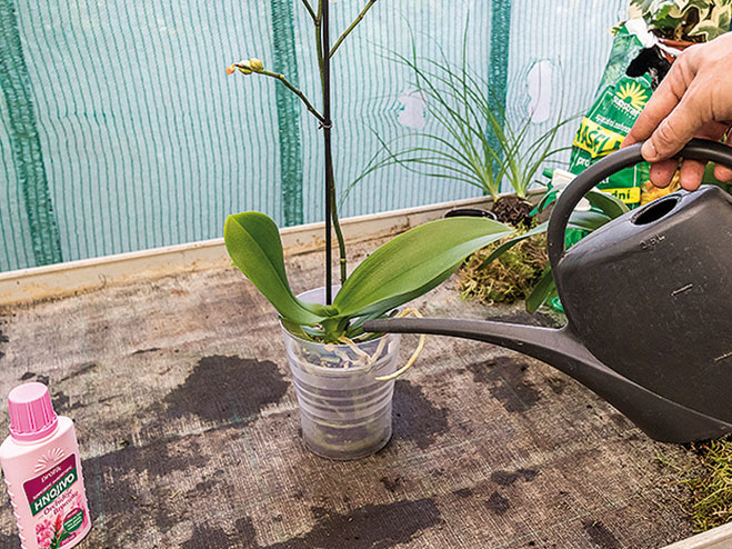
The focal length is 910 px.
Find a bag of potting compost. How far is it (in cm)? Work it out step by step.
Position in the image: (621, 116)
Edge pixels: (610, 193), (630, 31)
Size in the image = sqrt((630 - 610)^2 + (193 - 31)^2) = 163 px
True size: about 22.9 cm
Distance = focal length * true size / size in the image = 910 * 22.9 / 163 = 127.8 cm
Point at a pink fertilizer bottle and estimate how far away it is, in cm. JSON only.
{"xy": [42, 475], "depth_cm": 86.9}
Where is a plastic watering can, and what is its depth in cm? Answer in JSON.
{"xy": [689, 307], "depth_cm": 74.8}
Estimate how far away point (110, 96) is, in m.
1.458
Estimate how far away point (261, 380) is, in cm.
116.3
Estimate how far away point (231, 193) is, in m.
1.609
